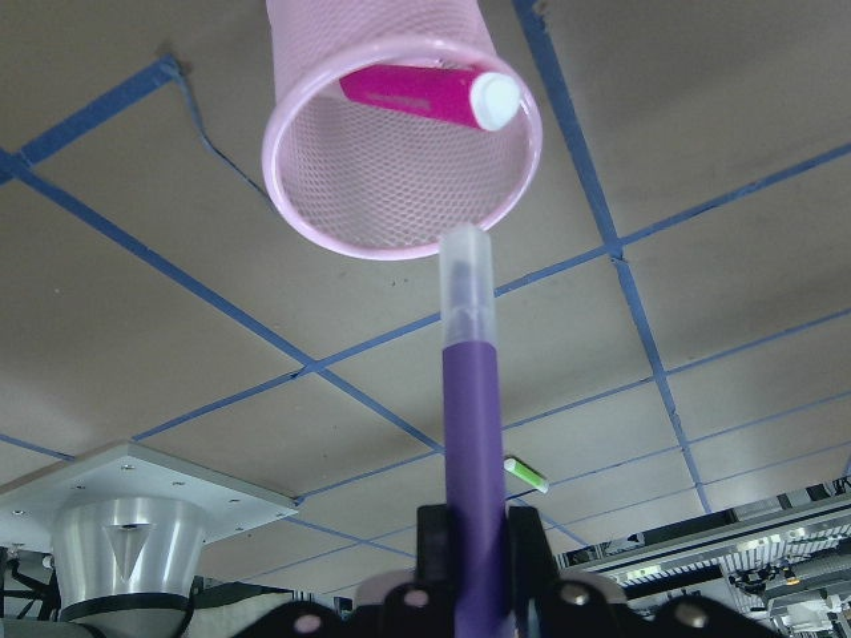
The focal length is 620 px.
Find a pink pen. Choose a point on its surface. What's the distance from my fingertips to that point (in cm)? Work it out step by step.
Where the fingertips would meet: pixel (476, 542), depth ≈ 16.0 cm
Pink pen: pixel (474, 99), depth ≈ 16.1 cm
Ahead = object depth - fingertip depth = 16.1 - 16.0 = 0.1 cm
Right of the fingertips ≈ -0.1 cm
Down from the fingertips ≈ -11.6 cm
Total distance = sqrt(ahead^2 + right^2 + down^2) = sqrt(0.1^2 + (-0.1)^2 + (-11.6)^2) = 11.6 cm
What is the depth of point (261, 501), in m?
0.677
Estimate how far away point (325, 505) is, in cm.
76.6
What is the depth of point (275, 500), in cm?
69.5
